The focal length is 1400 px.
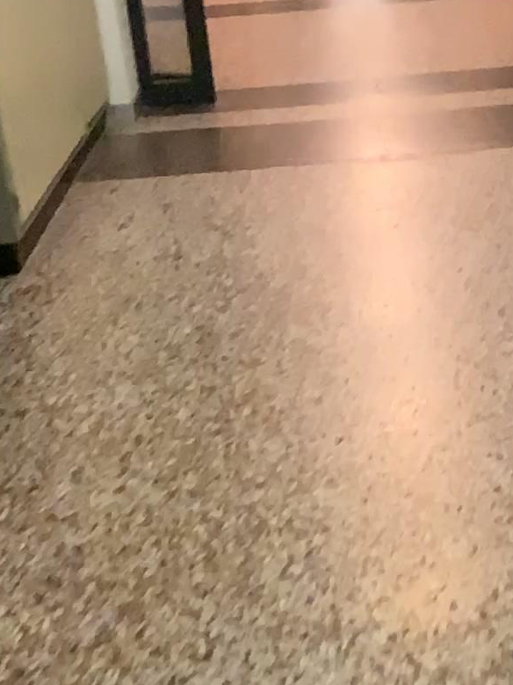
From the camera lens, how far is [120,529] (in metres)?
2.88

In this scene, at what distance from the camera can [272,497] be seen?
2.94 m

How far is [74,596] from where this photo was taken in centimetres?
265

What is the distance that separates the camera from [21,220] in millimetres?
4687

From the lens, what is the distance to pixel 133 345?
3.86m

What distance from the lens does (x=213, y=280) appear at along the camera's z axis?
4.30 metres

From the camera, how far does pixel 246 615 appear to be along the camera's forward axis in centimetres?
252

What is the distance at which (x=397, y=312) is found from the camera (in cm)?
388

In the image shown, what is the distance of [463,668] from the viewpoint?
228cm
